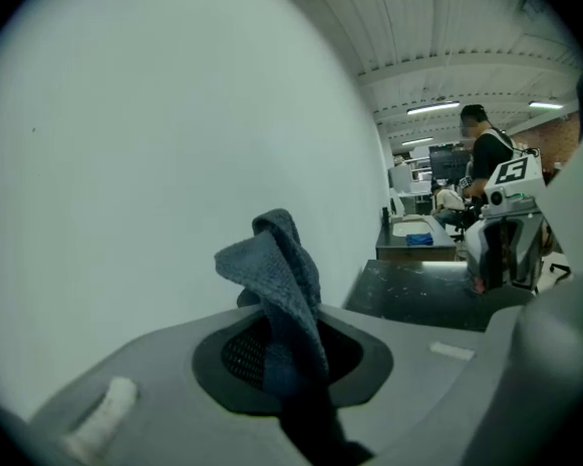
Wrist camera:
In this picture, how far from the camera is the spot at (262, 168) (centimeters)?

18.5 centimeters.

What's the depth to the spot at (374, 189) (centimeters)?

97.0 centimeters.

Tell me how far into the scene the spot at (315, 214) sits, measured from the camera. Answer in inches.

11.4 inches.

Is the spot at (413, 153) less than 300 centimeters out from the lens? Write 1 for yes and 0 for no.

0

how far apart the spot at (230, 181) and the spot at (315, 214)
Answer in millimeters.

181 millimeters.

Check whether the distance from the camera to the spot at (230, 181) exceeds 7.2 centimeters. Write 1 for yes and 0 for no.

1

